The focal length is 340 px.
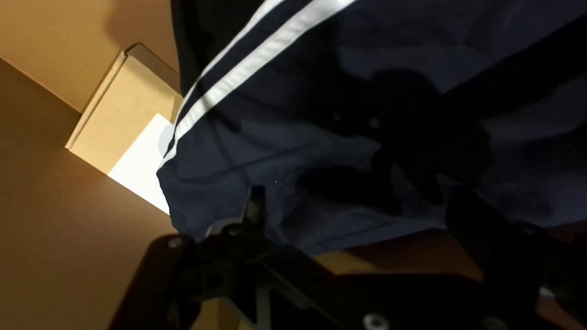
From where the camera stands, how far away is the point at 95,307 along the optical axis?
0.299 metres

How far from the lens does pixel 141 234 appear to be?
0.380m

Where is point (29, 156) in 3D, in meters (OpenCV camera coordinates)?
(-0.267, -0.009, 0.338)

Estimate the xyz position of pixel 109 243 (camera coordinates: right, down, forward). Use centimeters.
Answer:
(-19.1, 8.0, 34.5)

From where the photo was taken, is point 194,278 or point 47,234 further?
point 47,234

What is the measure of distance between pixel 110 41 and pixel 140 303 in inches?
12.91

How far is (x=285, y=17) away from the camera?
167 mm

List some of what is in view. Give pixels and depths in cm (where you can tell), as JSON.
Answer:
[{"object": "small flat carton", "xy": [132, 119], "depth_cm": 33.6}, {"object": "striped fabric", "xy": [275, 146]}]

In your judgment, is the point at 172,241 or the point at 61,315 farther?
the point at 61,315

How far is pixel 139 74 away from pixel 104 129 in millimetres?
86

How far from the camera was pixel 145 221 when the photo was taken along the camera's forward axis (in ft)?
1.291

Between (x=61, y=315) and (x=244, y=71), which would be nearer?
(x=244, y=71)

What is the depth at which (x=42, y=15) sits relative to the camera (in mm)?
334

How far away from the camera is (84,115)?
1.123 ft

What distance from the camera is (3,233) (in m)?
0.282

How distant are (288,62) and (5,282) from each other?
10.97 inches

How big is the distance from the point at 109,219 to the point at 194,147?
188 millimetres

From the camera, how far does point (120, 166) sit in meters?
0.380
